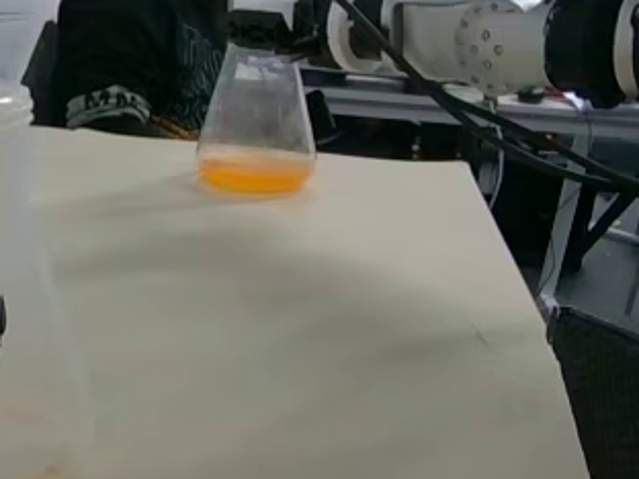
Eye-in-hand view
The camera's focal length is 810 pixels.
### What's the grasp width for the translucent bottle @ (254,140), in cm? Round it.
7 centimetres

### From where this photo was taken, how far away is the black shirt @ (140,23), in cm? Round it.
100 centimetres

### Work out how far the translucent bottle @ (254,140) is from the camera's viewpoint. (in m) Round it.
0.56 metres

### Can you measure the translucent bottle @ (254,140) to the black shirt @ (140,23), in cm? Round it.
51 centimetres

